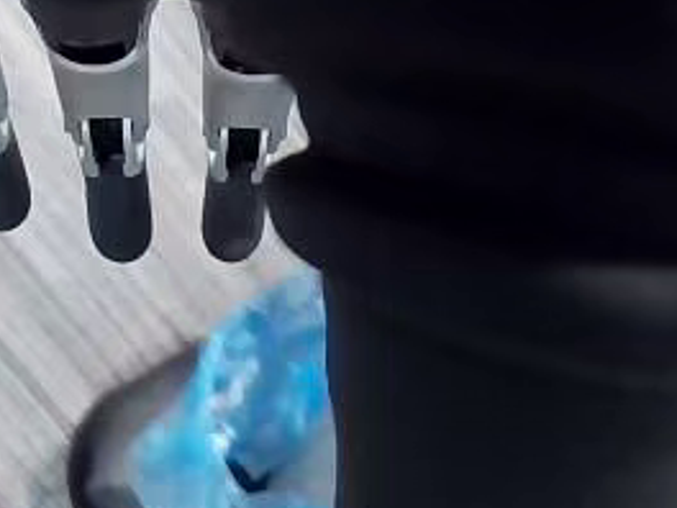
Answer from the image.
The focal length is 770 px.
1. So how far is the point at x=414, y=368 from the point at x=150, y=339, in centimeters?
around 53.9 cm
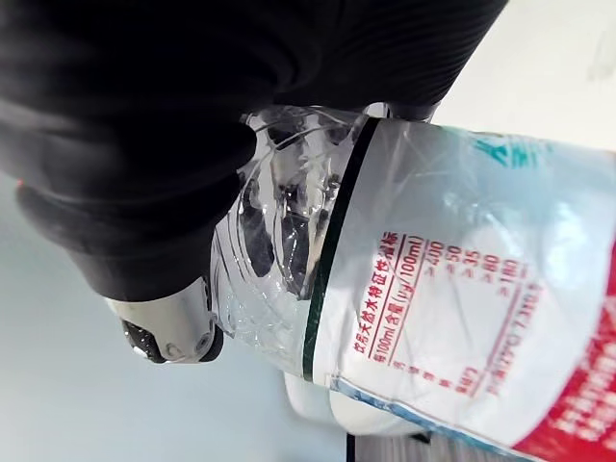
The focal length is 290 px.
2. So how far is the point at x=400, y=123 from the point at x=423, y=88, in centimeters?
around 1.3 cm
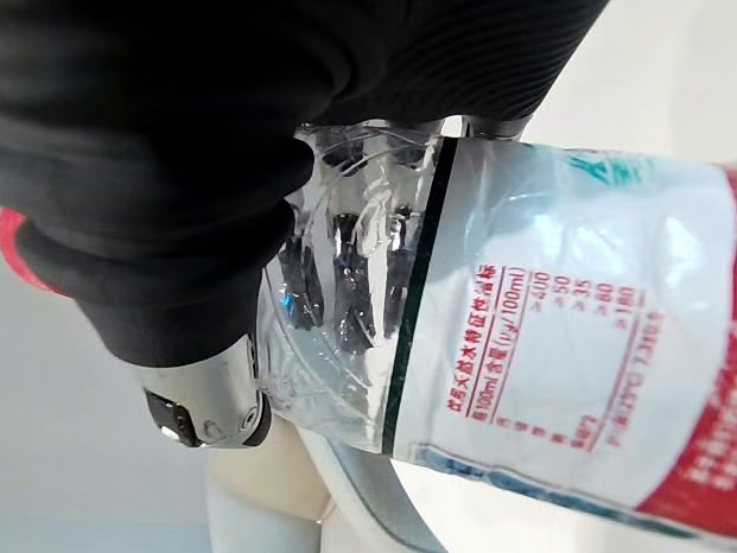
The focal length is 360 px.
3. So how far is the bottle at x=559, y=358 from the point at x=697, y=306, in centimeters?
around 2.4 cm
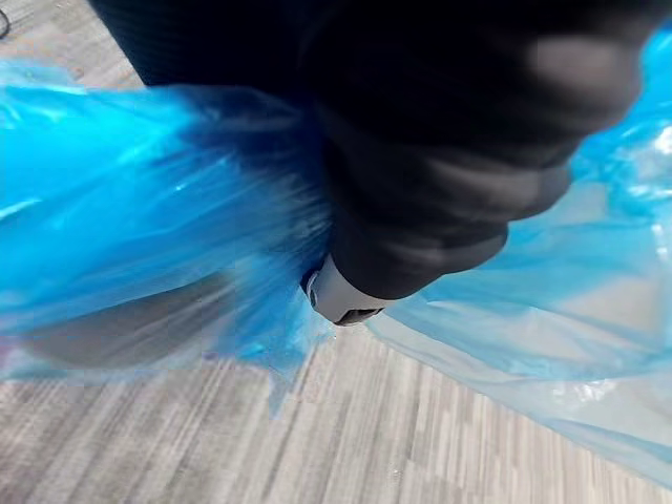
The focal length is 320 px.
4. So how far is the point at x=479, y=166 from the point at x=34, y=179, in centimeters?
around 14.6 cm
